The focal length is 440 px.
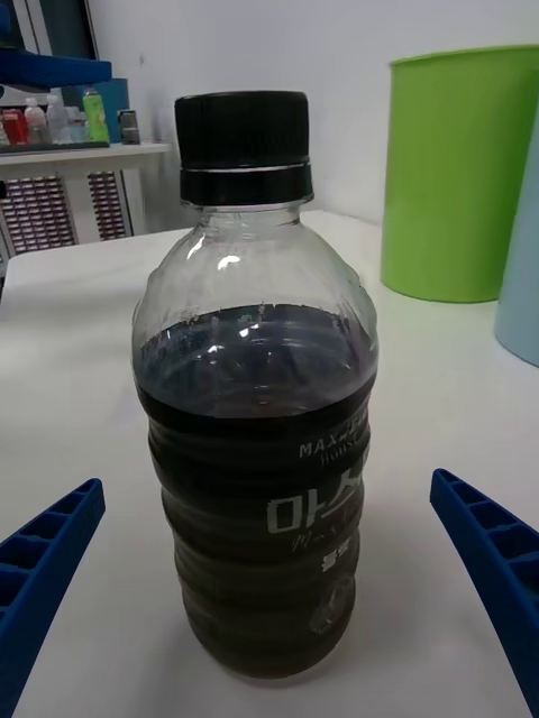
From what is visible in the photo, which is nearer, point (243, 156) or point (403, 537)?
point (243, 156)

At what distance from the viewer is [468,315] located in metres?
0.427

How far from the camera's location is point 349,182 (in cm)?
83.5

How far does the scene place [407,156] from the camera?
0.424m

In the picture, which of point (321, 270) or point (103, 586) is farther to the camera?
point (103, 586)

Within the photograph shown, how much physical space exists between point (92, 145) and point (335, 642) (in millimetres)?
1546

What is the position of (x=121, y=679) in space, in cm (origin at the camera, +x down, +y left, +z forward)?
(11.6, 5.2, 15.9)

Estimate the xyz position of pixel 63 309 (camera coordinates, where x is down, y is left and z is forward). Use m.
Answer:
(-0.059, 0.224, 0.490)

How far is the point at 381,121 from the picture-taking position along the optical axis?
0.717m

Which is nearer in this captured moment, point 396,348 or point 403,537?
point 403,537

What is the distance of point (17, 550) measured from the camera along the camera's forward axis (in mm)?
110

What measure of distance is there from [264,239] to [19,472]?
23.4cm

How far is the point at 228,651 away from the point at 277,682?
0.024 meters

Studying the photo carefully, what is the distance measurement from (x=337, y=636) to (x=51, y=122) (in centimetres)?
177.0

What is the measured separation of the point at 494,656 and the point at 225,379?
15.3 cm

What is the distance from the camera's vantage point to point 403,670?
0.158m

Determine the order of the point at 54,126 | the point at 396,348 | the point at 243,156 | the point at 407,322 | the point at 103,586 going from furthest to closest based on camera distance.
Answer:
the point at 54,126, the point at 407,322, the point at 396,348, the point at 103,586, the point at 243,156

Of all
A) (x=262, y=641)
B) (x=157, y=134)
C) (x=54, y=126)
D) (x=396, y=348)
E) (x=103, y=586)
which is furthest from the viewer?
(x=157, y=134)

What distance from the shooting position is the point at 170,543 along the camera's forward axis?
21.1cm

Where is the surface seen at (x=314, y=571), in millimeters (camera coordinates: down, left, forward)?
(62, -15, 130)

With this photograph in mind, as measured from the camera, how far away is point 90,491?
135 millimetres

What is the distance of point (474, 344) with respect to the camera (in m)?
0.375

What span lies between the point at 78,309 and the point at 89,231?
1.105 meters
